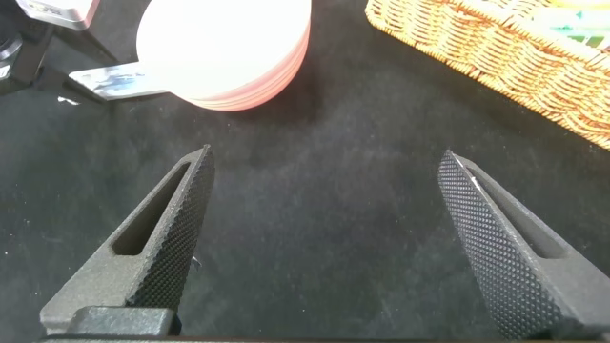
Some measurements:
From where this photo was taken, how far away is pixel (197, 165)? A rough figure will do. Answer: Maybe 112 mm.
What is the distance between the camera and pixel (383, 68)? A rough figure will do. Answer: 287 mm from the camera.
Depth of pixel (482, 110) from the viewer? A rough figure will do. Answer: Depth: 255 mm.
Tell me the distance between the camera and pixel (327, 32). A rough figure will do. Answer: Pixel (327, 32) sits about 314 mm away.
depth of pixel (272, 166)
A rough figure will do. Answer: Looks like 276 mm.
